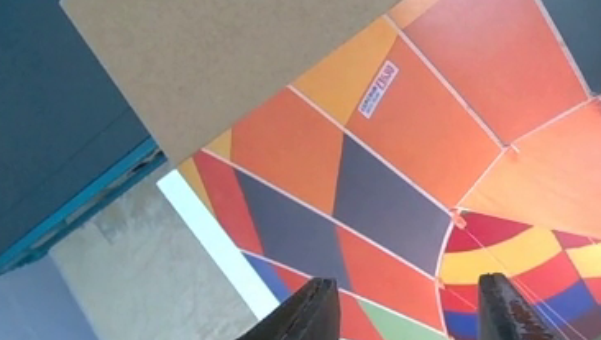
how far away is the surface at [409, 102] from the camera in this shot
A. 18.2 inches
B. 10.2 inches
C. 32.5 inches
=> B.
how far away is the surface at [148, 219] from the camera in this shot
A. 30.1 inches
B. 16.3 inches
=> B.
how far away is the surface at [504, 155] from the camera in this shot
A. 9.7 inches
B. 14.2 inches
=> A.
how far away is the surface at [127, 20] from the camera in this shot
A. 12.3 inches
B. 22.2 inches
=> A.
